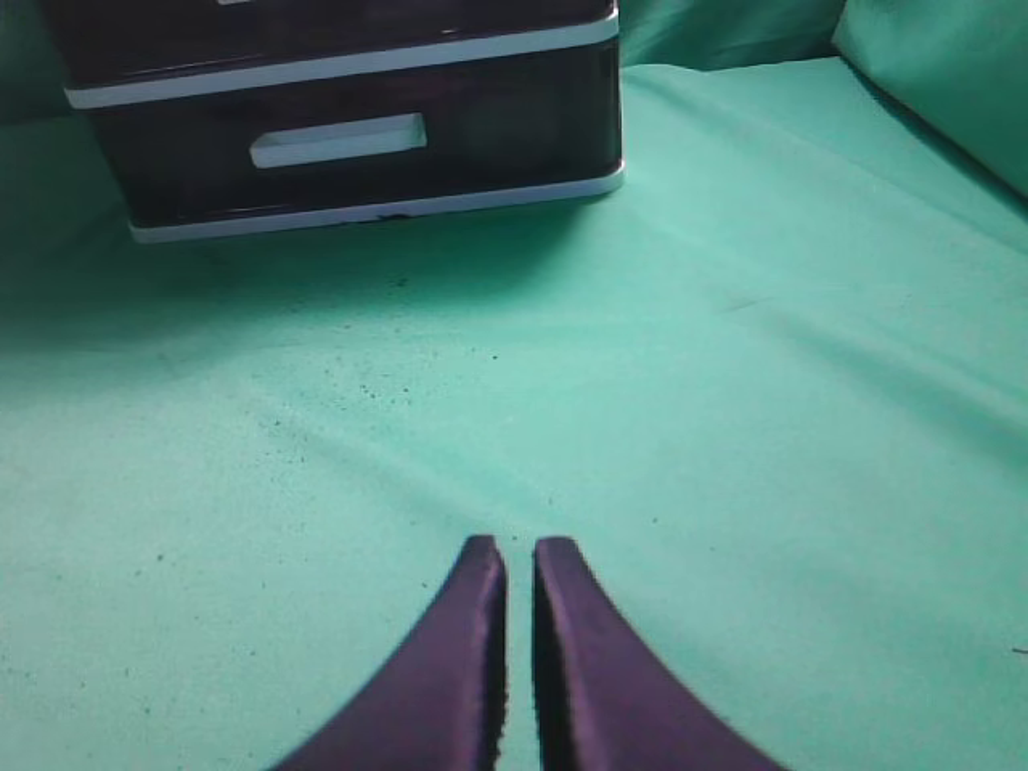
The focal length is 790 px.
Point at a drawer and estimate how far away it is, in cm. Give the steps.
Location: (516, 121)
Endpoints: (116, 174), (618, 107)
Apparent size = √((618 − 116)² + (174 − 107)²) = 506 px
Real size ≈ 31.9 cm
Distance from the camera = focal length × real size / apparent size = 790 × 31.9 / 506 = 49.8 cm
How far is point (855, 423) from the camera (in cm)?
30.4
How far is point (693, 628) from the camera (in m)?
0.246
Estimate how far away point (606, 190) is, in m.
0.490
